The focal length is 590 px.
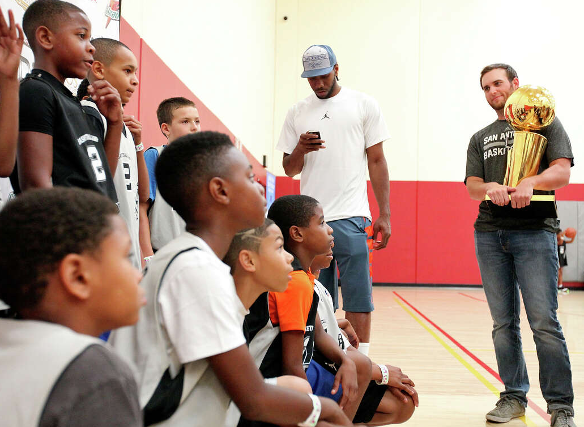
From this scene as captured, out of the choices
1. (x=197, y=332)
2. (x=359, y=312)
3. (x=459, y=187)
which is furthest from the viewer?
(x=459, y=187)

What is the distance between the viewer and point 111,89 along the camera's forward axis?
189 cm

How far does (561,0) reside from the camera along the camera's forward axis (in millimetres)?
11457

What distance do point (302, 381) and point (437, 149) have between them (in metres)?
10.6

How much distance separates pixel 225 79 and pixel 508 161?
494 cm

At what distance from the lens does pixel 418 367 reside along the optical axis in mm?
4053

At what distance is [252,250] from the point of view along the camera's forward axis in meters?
1.55

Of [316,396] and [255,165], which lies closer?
[316,396]

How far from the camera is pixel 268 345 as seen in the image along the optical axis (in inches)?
68.8

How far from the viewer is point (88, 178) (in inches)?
68.0

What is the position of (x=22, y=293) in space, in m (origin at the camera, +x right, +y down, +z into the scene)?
(-0.39, 0.11, 0.85)

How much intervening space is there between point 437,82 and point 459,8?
1486 millimetres

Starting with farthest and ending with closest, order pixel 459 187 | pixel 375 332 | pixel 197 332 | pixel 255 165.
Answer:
1. pixel 459 187
2. pixel 255 165
3. pixel 375 332
4. pixel 197 332

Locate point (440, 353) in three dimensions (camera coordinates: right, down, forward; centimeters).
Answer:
(115, 108, 462)

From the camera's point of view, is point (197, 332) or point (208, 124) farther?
point (208, 124)

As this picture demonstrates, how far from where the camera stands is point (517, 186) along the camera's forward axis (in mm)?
2739

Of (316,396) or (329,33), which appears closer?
(316,396)

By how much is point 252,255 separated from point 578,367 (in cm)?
349

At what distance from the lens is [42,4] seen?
1830 mm

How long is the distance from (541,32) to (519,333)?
10080 millimetres

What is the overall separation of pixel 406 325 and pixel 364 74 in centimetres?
662

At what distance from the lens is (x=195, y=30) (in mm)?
5648

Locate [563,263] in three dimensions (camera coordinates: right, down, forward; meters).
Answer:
(5.13, 0.94, 11.29)
